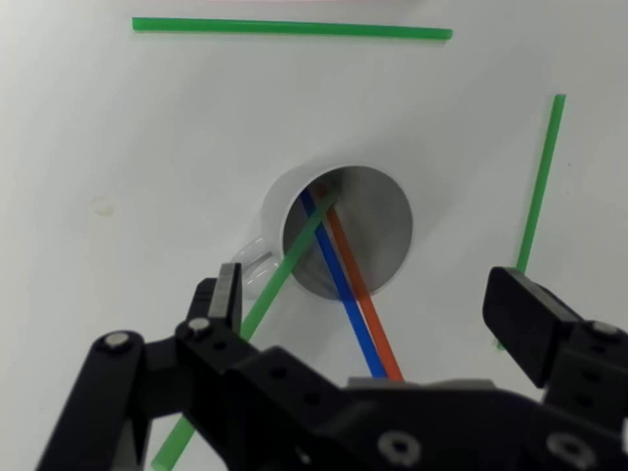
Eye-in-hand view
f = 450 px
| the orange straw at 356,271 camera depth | 12.0 inches |
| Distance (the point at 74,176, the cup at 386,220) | 9.0 inches |
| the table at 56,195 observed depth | 12.1 inches |
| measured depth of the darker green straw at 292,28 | 13.4 inches |
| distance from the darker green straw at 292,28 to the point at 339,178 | 4.7 inches |
